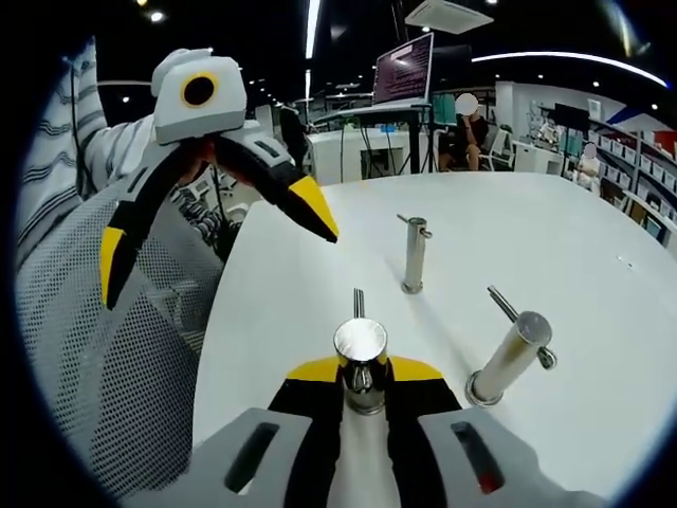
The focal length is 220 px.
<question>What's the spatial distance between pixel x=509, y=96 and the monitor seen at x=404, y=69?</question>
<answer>556.6 centimeters</answer>
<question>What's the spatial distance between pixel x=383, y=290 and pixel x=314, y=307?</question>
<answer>5.9 centimeters</answer>
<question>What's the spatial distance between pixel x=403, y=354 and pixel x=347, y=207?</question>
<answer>25.9 centimeters</answer>
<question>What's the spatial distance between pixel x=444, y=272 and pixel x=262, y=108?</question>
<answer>589.8 centimeters</answer>
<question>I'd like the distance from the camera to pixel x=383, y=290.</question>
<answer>18.8 centimeters</answer>
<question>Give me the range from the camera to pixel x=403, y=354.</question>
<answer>13.6 centimeters</answer>
